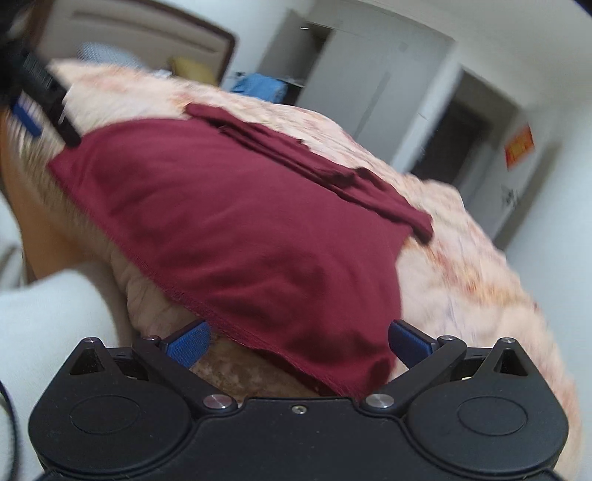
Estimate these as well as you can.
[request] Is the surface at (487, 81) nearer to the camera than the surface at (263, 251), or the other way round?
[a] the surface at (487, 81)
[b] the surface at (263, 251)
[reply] b
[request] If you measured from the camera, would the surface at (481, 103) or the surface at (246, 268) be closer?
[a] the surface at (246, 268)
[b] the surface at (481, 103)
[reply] a
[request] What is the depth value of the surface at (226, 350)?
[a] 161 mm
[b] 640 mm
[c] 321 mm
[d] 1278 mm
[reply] a
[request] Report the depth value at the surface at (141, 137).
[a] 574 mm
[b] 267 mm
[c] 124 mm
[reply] b
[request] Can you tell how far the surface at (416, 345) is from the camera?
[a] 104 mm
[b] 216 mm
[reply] a
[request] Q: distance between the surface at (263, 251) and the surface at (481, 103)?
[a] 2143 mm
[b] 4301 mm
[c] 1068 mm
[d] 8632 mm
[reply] b
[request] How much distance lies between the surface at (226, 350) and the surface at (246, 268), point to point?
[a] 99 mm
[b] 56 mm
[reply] b
